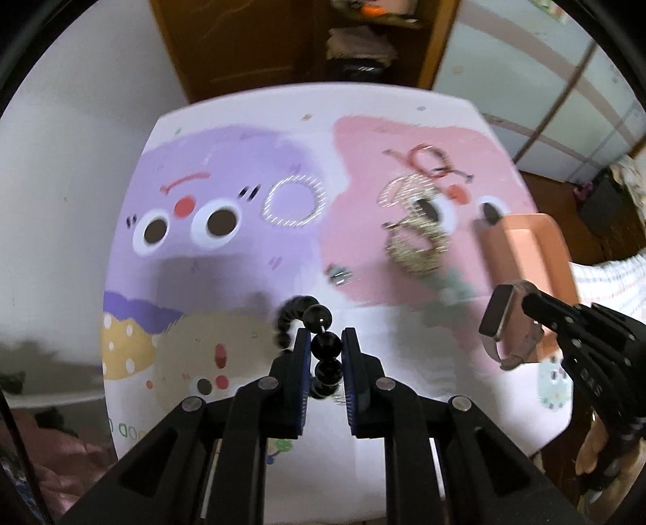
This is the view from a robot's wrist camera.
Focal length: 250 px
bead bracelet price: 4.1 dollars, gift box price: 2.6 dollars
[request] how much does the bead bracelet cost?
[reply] the bead bracelet costs 4.1 dollars.
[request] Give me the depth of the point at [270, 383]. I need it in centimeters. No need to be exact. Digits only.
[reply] 8
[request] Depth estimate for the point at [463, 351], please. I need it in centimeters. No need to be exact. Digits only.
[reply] 23
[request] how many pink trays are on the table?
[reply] there is one pink tray.
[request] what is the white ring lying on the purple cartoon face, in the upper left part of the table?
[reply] a beaded bracelet
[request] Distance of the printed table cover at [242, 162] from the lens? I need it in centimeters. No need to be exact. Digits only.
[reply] 30
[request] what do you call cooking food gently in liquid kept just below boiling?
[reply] simmering
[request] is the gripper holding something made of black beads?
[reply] yes, it is
